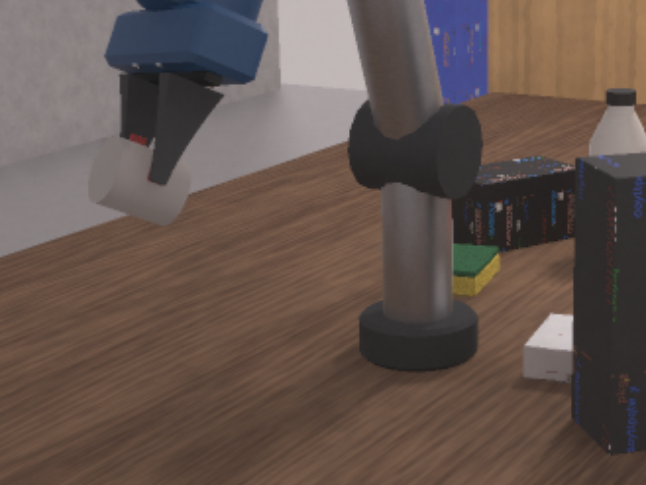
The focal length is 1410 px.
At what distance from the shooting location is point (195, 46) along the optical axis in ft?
2.61

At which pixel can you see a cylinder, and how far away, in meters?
(132, 183), 0.830 meters

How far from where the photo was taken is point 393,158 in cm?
108.5

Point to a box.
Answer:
(517, 205)

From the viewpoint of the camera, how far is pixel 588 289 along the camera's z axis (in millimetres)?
962

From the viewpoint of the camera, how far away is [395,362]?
3.665 feet

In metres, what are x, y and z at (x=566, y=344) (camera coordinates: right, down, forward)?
(0.189, 0.080, 1.089)

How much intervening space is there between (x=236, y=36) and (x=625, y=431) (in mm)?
381

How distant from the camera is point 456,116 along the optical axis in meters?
1.08

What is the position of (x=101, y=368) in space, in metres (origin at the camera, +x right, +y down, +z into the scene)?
(-0.177, 0.101, 1.154)

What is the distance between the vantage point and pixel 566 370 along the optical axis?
3.547 feet

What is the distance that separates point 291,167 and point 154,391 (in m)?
0.78

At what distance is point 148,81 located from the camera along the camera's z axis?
876 millimetres

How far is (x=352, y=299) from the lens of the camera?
130.4 centimetres
